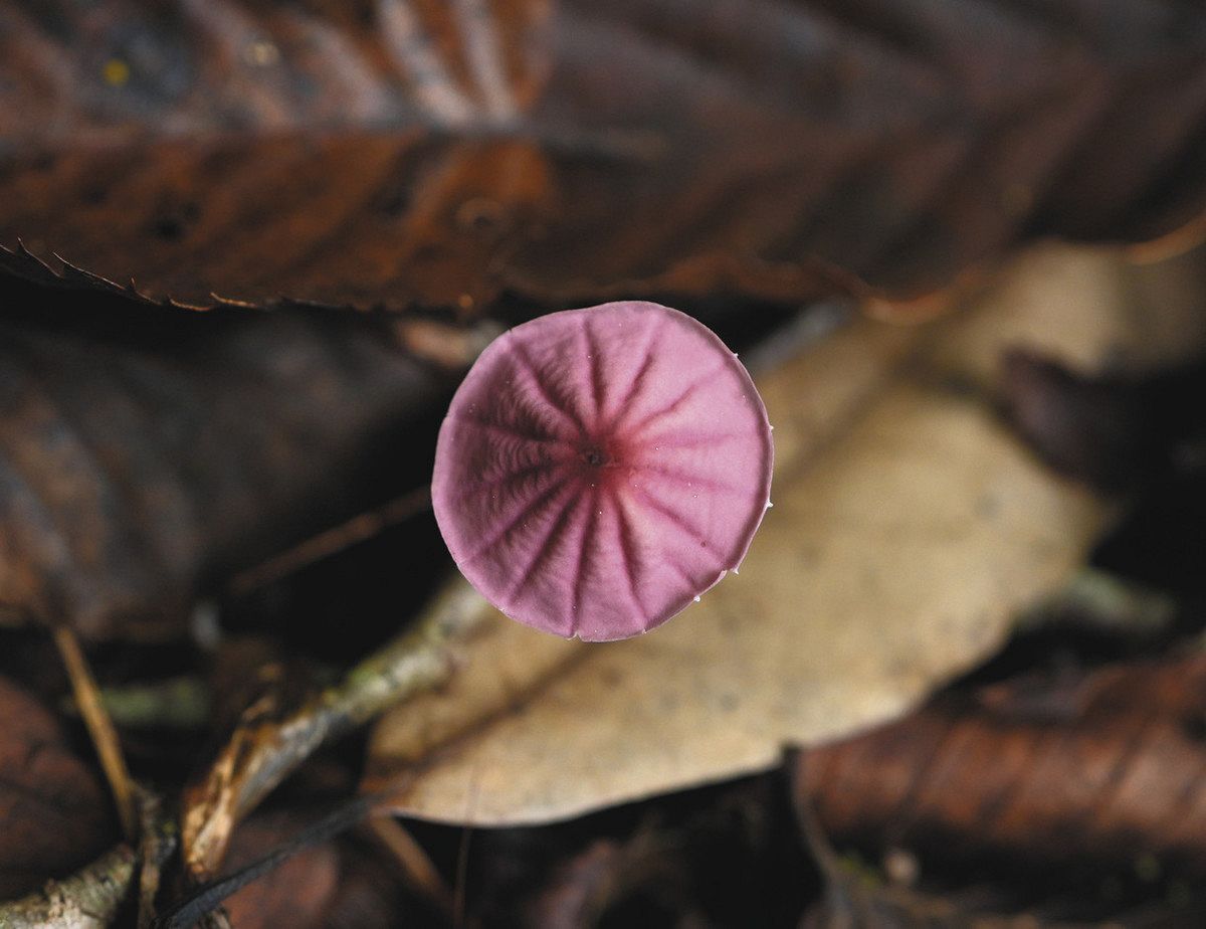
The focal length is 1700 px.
The mushroom cap has a width of 1.6 centimetres.
The length of the small stick seen at [97, 728] is about 1.1 centimetres.
